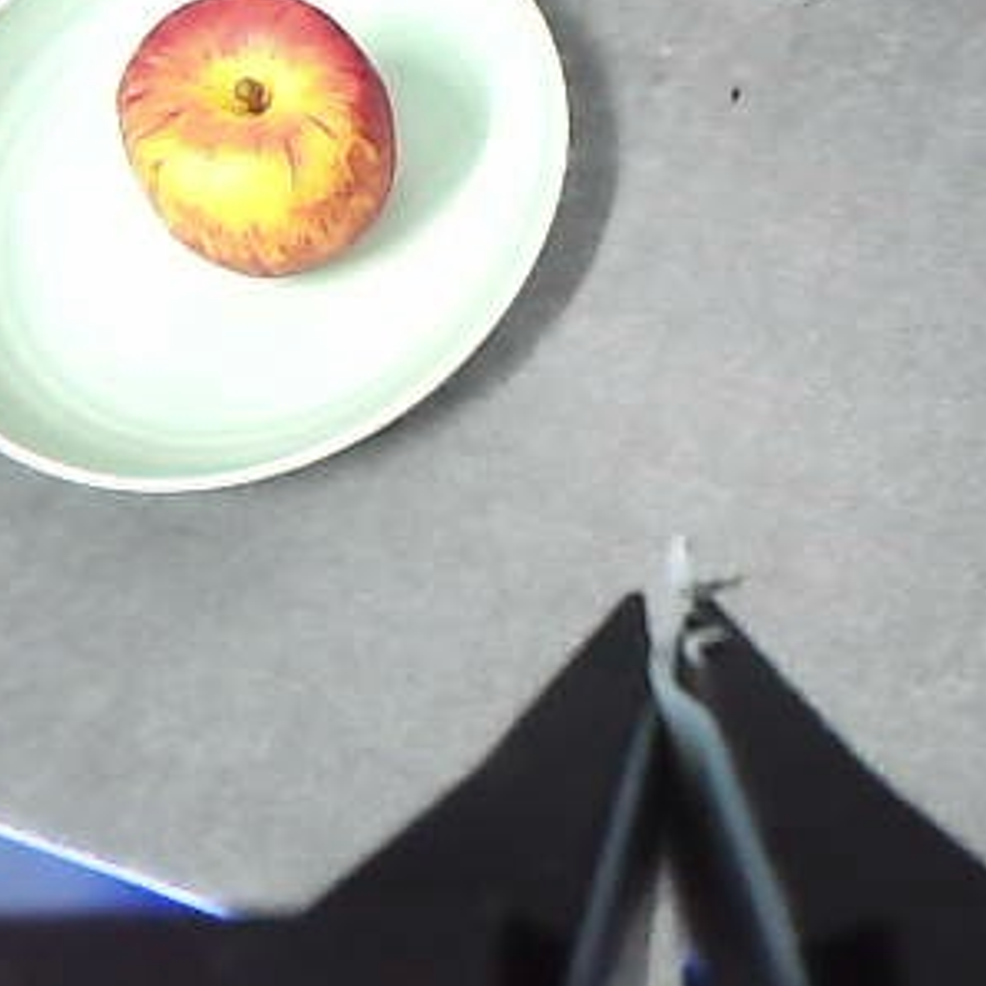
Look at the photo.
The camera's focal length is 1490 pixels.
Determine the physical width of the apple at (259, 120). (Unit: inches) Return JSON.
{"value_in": 2.6}
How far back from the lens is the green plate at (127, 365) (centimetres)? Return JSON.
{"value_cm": 42.9}
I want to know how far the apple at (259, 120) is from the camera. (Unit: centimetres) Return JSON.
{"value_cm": 38.1}
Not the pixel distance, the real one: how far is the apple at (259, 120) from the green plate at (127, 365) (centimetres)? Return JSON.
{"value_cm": 9.4}
